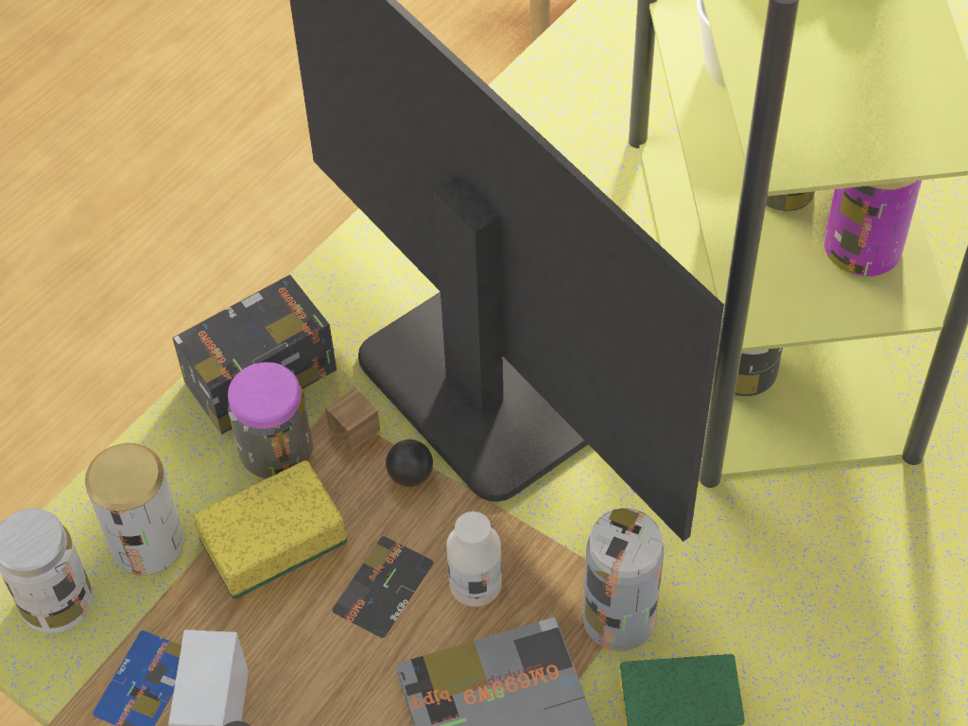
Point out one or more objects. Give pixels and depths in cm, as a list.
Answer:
- can (135, 508): 154.8 cm

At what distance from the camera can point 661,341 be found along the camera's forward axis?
138.6cm

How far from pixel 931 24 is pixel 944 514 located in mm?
458

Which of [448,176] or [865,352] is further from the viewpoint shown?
[865,352]

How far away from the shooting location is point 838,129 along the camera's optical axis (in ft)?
4.550

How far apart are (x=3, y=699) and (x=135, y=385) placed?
493 millimetres

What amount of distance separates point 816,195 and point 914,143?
0.765 ft

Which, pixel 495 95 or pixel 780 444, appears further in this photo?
pixel 780 444

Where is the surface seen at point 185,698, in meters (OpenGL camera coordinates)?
(-0.239, -0.268, -1.492)

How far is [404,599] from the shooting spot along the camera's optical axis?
1.623m

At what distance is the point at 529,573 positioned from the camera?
1.636 m

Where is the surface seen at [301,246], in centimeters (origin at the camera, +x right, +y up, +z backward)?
(-27.2, 17.4, -277.7)

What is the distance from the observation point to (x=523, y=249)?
1.503m

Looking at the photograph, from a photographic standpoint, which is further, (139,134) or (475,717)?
(139,134)

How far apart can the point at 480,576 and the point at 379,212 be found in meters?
0.368

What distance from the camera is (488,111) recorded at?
1415 mm

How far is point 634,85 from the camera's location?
6.030ft

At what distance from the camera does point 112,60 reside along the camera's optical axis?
2999 millimetres
